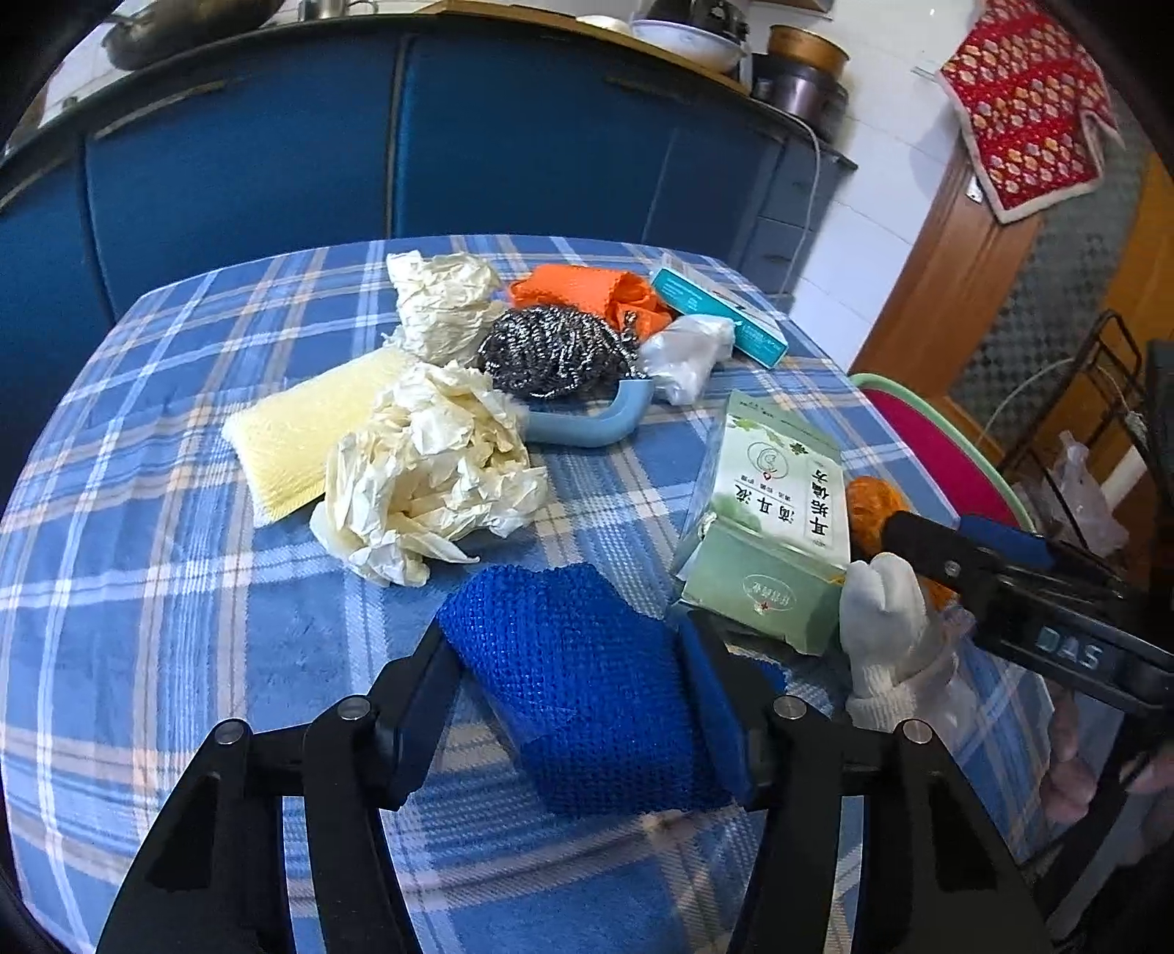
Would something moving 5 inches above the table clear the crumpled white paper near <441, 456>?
yes
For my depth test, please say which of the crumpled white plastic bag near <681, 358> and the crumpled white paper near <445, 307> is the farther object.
the crumpled white plastic bag
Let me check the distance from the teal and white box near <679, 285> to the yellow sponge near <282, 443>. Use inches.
approximately 8.4 inches
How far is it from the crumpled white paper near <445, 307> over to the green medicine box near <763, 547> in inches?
approximately 5.6 inches
